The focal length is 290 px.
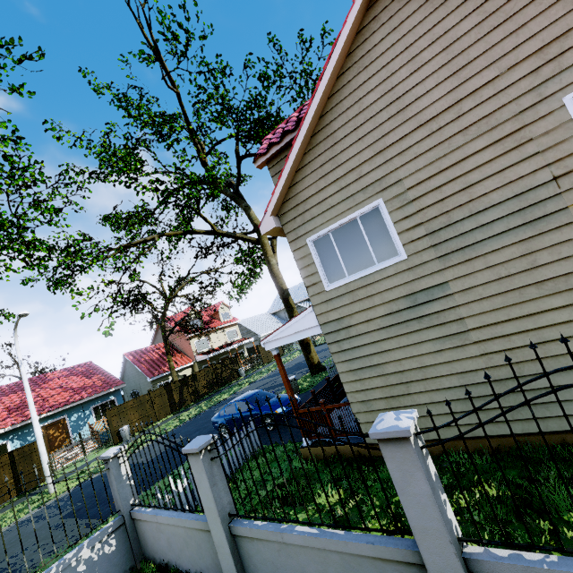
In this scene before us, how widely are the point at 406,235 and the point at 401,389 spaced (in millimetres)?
3321

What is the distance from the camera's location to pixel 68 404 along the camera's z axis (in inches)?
869

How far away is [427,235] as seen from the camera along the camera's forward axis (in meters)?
5.71

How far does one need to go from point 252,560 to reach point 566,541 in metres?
4.18

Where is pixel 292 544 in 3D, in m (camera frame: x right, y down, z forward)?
(0.08, 3.52, 3.91)

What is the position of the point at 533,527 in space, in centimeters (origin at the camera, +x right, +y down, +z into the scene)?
(324, 317, 377)

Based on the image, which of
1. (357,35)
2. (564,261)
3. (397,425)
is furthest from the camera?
(357,35)

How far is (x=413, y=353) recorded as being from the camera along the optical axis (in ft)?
19.9

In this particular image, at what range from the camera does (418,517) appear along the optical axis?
283cm

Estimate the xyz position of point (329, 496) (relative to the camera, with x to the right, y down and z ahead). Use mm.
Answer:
(889, 4391, 5992)

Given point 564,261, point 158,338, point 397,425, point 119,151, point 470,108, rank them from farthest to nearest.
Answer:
point 158,338
point 119,151
point 470,108
point 564,261
point 397,425

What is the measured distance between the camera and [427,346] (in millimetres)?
5895

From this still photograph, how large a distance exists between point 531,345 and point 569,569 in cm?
185

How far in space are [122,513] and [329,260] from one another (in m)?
7.32

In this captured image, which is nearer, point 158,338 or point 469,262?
point 469,262

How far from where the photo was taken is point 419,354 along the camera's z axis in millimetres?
5988

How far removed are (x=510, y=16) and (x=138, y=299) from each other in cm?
2754

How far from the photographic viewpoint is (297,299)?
4744cm

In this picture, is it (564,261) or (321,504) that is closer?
(564,261)

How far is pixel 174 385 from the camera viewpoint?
2497 cm

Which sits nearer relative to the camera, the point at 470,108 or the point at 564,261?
the point at 564,261

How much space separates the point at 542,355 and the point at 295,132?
7079 mm

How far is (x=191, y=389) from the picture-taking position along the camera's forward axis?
2609cm
